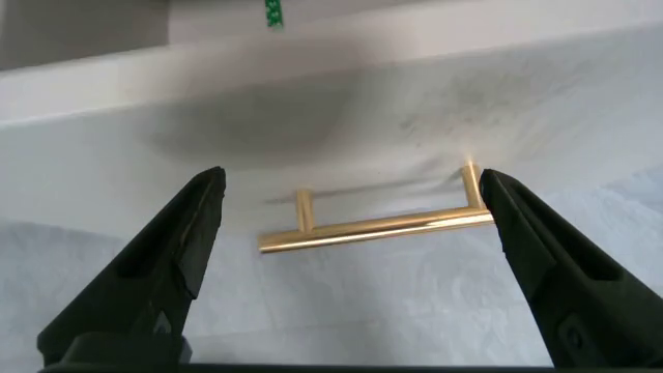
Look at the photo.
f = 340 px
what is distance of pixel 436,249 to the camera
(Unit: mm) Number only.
546
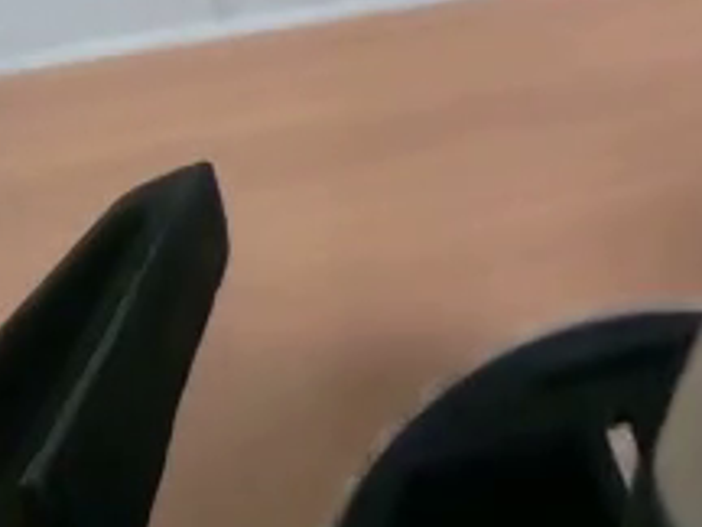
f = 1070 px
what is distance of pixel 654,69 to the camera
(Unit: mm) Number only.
552
